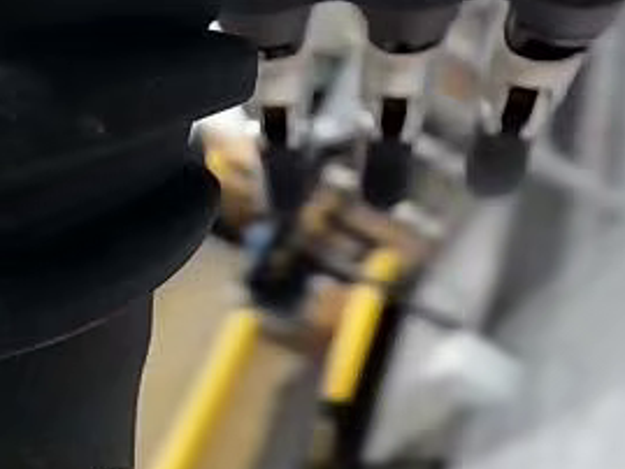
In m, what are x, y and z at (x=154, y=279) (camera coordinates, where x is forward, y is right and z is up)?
(0.067, -0.015, -0.005)

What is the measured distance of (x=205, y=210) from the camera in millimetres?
74

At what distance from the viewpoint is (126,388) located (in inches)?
3.08

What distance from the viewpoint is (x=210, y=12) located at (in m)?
0.061

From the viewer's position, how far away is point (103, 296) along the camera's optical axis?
6.2 centimetres

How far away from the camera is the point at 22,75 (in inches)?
1.96

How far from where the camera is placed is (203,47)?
0.062m

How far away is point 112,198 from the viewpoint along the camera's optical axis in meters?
0.064

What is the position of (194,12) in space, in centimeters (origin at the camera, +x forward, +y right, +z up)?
(6.0, -1.0, 1.9)

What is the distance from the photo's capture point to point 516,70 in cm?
12.5

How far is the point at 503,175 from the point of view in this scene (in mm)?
156
